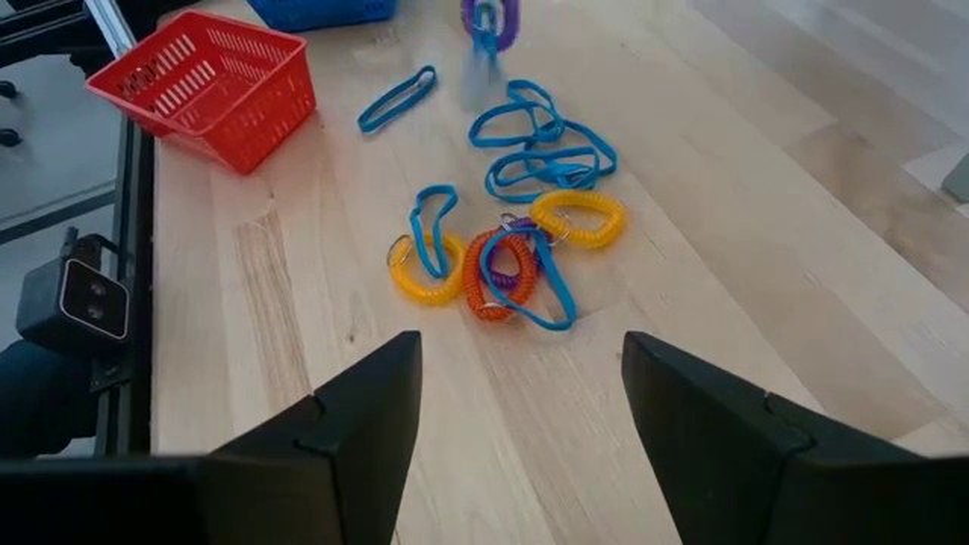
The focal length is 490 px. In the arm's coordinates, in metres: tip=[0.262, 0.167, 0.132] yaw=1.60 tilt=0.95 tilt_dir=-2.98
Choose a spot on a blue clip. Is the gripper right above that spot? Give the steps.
Blue clip: at (421, 82)
Spot straight below the gripper: (561, 480)
Offset right in the picture ≈ -0.092 m
Offset up in the picture ≈ 0.319 m
Picture right, in the arm's axes = (cos(yaw), sin(yaw)) = (cos(1.60), sin(1.60)) = (-0.029, 1.000)
Picture up, in the arm's axes = (-sin(yaw), cos(yaw)) = (-1.000, -0.029)
Move = offset right × picture right + offset up × picture up = -0.092 × (-0.029, 1.000) + 0.319 × (-1.000, -0.029) = (-0.316, -0.101) m
Goal = tip + move = (0.262, 0.167) + (-0.316, -0.101) = (-0.054, 0.066) m
Distance to move = √((-0.316)² + (-0.101)²) = 0.332 m
Lined up (within 0.02 m)? 0.332 ≥ 0.02, so no
